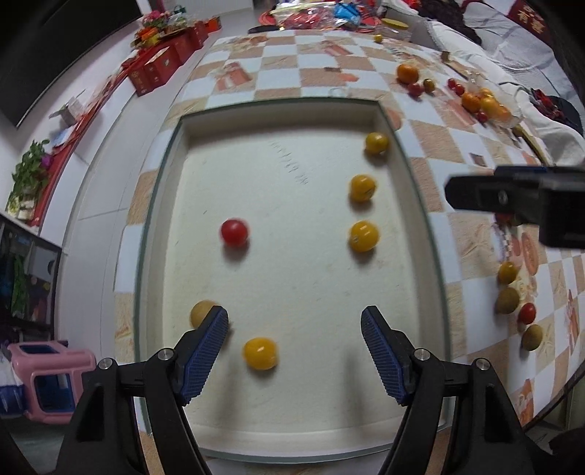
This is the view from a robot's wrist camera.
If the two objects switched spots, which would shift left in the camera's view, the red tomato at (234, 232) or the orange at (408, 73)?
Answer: the orange
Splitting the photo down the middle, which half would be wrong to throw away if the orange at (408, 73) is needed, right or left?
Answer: right
